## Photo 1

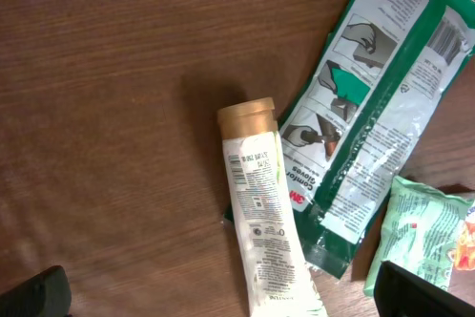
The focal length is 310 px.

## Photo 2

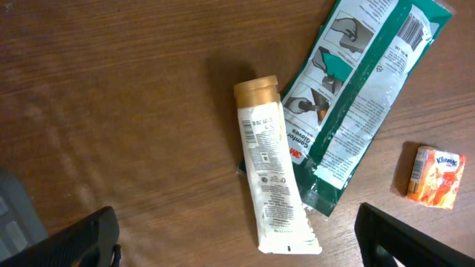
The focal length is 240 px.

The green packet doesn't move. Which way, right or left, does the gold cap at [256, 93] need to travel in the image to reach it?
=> right
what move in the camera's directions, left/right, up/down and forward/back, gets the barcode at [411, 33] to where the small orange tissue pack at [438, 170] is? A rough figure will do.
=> 5 cm right / 17 cm down / 2 cm forward
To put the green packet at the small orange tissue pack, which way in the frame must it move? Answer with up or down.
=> down
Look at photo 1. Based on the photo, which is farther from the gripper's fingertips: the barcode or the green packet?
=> the barcode
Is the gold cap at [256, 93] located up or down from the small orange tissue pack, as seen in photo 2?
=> up
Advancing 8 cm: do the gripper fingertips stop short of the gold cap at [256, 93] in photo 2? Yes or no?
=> yes
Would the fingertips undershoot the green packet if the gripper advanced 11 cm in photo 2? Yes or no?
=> yes
